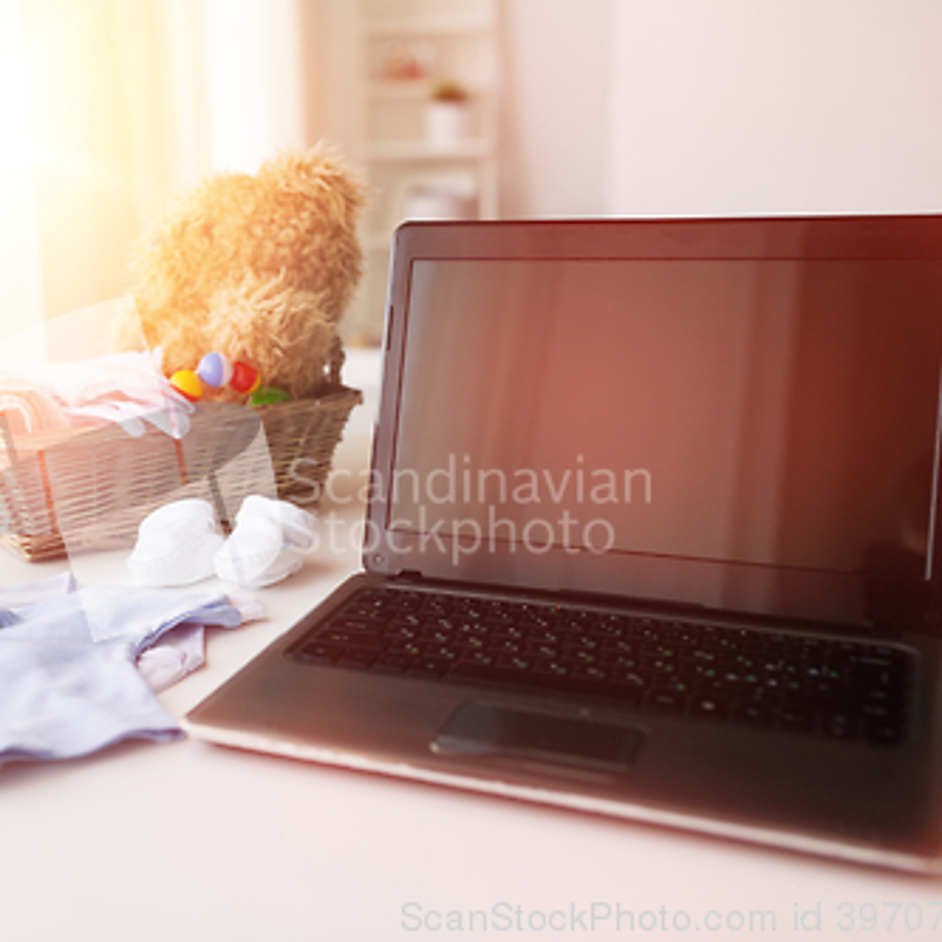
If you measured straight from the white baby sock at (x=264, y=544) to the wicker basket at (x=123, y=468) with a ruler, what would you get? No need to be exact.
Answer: 15 cm
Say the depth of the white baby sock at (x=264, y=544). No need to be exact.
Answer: 93 cm
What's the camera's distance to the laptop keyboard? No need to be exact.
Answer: 74 cm
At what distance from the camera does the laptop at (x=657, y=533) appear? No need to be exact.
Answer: 84 cm
